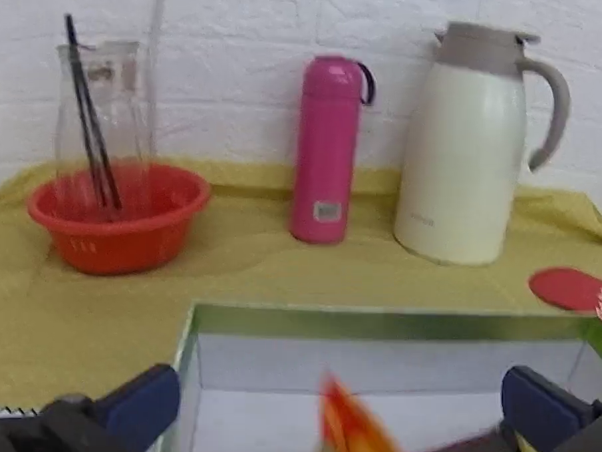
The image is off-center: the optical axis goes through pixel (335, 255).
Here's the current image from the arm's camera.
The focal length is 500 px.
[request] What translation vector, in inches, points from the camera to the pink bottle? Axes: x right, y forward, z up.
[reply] (-0.6, 19.0, 5.9)
